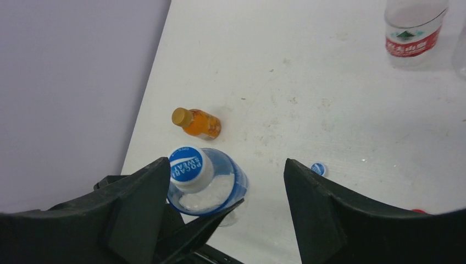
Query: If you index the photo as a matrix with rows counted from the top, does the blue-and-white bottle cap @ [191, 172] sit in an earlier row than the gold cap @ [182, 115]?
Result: no
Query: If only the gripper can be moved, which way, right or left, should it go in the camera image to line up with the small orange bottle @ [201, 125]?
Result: left
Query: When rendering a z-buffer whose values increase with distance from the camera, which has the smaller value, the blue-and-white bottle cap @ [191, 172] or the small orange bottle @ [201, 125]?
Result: the blue-and-white bottle cap
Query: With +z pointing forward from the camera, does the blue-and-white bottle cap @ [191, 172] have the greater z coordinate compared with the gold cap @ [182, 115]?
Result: no
